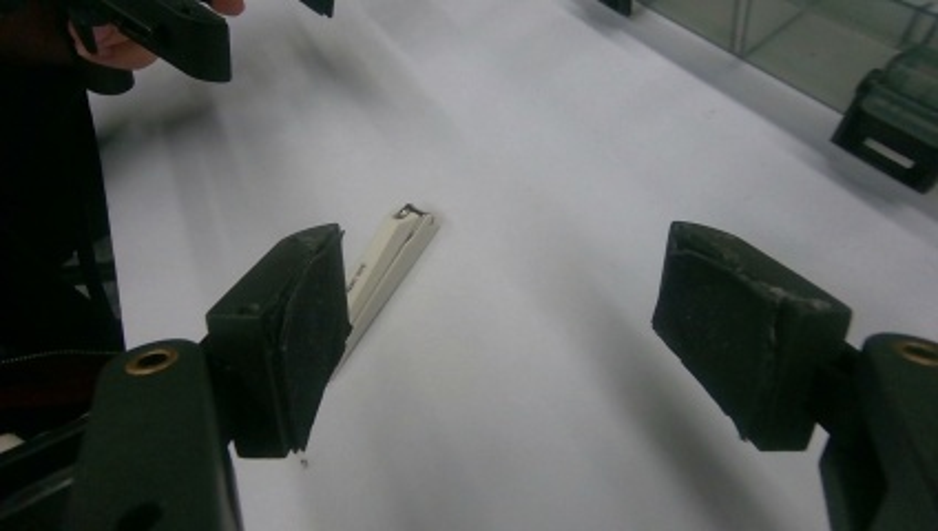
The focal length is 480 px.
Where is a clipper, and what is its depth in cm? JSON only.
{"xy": [394, 259], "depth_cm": 17.2}
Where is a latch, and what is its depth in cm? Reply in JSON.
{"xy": [897, 122], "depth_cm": 11.8}
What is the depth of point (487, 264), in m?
0.17
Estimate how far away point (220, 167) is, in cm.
25.4
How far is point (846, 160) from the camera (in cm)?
13.9
